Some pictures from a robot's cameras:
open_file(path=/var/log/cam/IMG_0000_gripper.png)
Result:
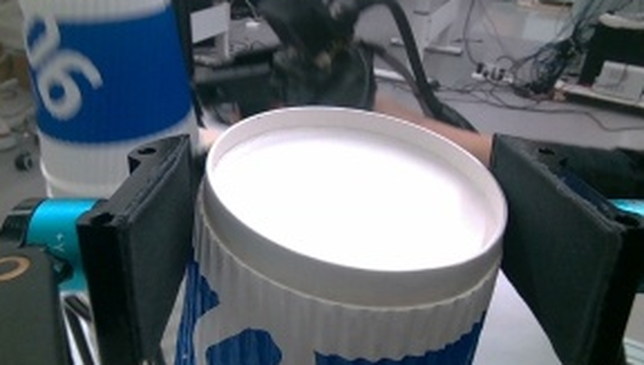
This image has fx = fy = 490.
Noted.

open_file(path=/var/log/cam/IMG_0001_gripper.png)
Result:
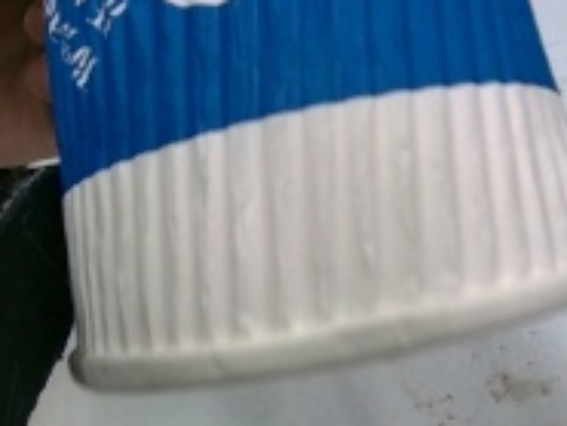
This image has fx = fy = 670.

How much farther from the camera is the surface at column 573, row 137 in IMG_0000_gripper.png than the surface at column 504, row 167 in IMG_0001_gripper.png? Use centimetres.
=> 221.6
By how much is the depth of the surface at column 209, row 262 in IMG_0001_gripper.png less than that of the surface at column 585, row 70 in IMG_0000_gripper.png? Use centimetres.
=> 255.4
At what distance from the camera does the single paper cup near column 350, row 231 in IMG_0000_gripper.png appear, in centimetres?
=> 8.1
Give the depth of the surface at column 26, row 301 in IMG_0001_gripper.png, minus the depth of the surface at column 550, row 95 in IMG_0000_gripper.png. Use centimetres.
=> -263.2
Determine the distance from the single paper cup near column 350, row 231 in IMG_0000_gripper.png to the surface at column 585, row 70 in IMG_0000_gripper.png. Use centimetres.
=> 297.2
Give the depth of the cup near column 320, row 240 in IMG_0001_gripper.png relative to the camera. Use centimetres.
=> 6.6
